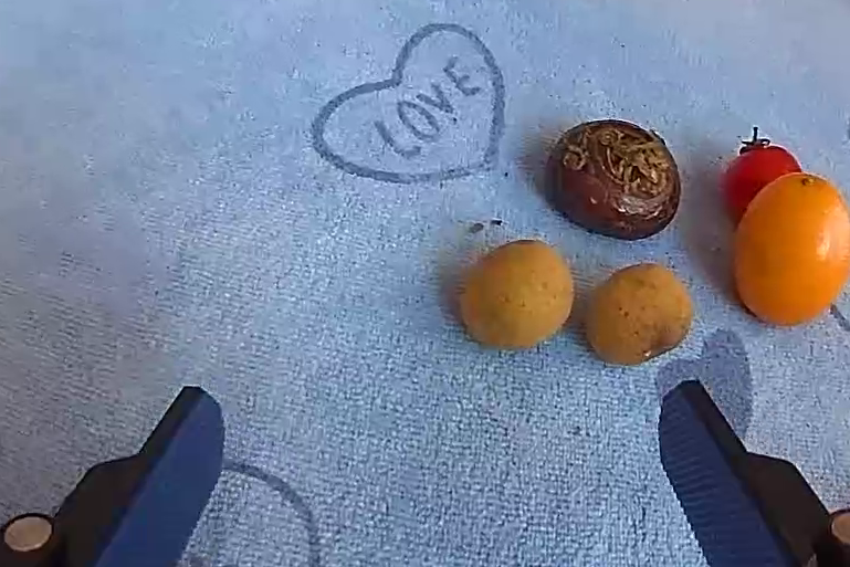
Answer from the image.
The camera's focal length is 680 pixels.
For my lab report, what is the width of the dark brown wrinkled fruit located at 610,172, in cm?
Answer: 4.1 cm
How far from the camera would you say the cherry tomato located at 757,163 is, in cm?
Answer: 20.4 cm
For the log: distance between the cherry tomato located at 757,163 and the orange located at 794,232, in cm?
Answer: 4.2 cm
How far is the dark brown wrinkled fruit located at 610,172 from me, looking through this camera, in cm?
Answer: 19.1 cm
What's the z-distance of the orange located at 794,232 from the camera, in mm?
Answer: 168 mm
